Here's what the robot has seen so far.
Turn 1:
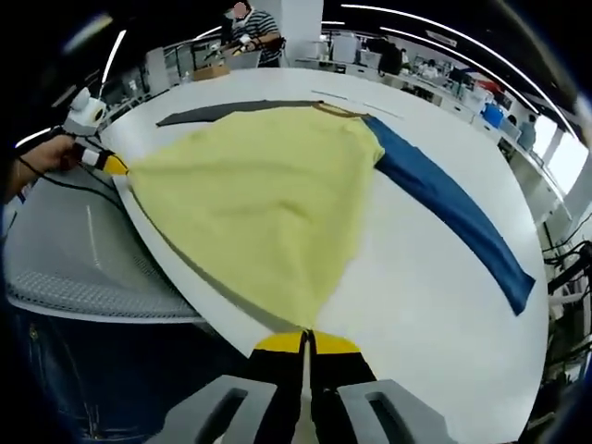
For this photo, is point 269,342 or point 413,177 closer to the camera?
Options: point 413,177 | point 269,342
point 269,342
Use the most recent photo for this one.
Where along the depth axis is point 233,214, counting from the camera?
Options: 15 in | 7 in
7 in
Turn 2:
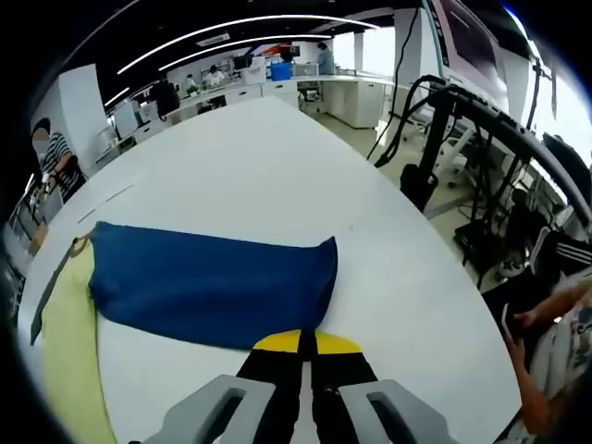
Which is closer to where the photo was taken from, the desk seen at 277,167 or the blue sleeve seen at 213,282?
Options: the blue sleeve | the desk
the blue sleeve
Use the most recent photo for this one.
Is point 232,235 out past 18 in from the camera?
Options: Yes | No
No
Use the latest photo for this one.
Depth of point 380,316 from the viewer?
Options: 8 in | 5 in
5 in
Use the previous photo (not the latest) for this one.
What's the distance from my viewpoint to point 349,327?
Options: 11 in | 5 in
5 in
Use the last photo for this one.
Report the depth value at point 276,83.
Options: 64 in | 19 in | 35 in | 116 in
64 in
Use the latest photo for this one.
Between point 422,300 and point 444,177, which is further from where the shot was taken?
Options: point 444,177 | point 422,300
point 444,177
